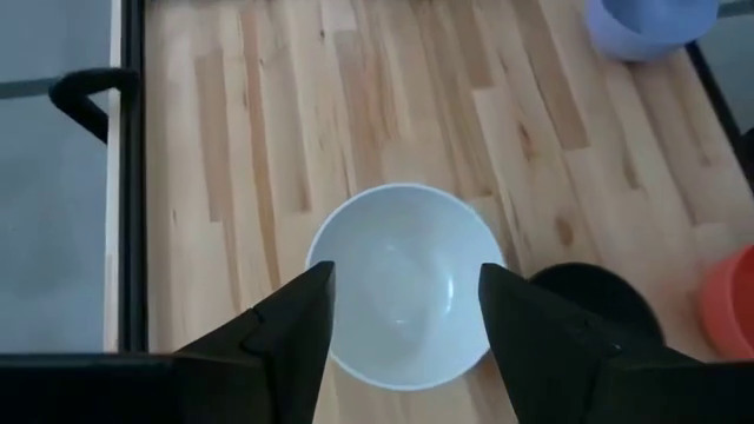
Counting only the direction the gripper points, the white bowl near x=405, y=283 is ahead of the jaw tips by 0.218 m.
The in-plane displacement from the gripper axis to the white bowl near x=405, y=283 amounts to 0.014 m right and 0.126 m down.
